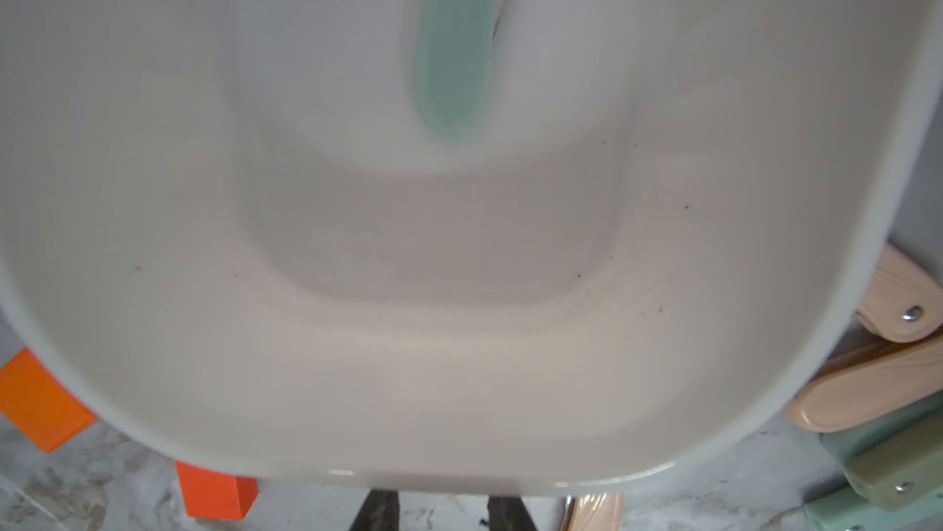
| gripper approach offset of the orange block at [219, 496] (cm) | 3.5 |
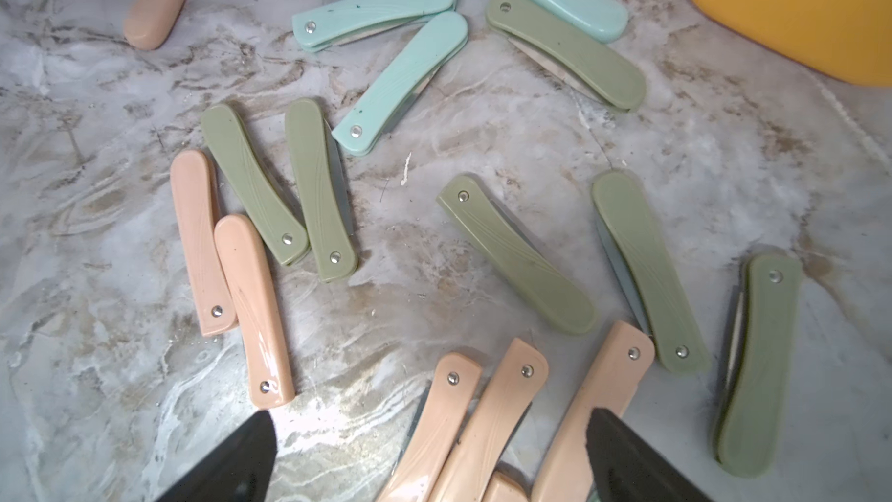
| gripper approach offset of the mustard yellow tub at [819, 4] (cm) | 11.1 |
